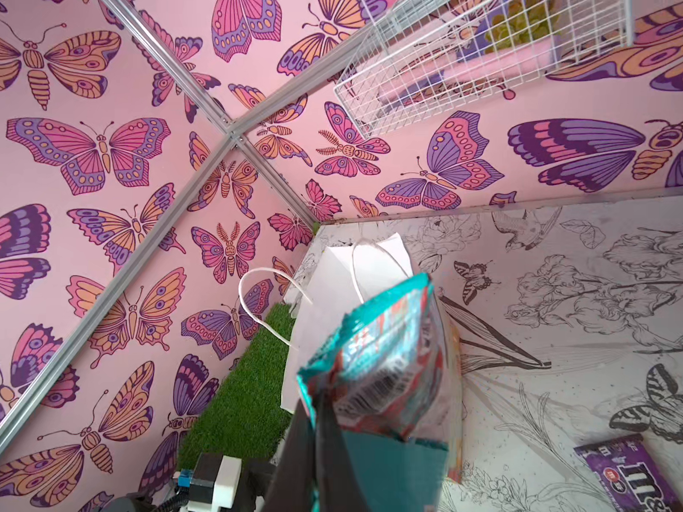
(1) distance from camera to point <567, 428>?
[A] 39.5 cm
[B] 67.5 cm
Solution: A
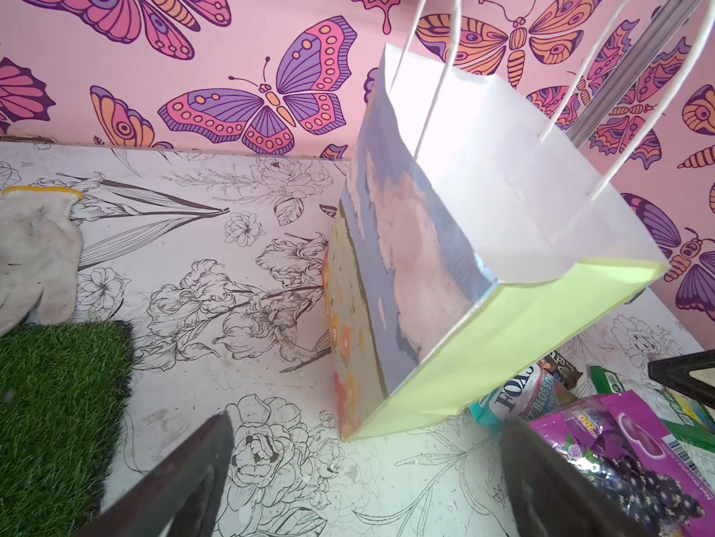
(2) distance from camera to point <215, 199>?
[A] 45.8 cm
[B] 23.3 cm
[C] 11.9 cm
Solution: A
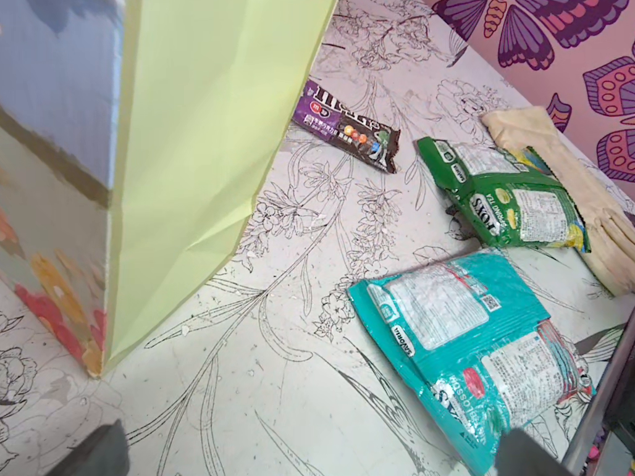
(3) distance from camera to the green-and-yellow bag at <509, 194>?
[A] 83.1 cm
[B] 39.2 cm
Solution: B
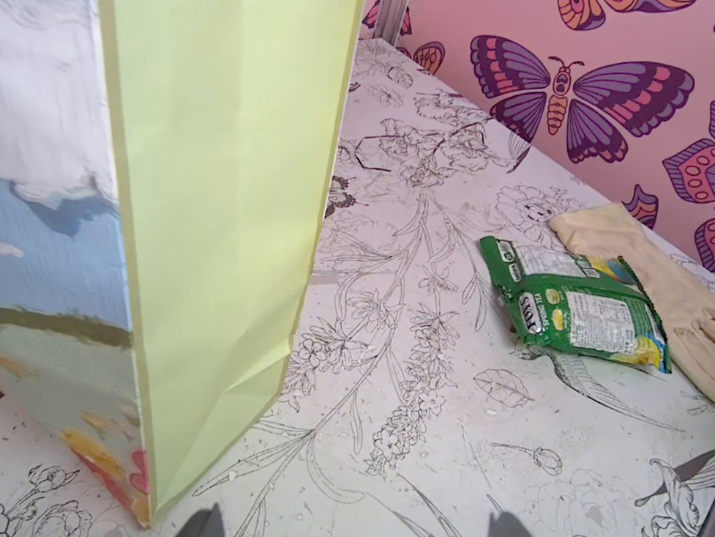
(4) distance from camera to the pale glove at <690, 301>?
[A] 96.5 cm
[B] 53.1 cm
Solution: B
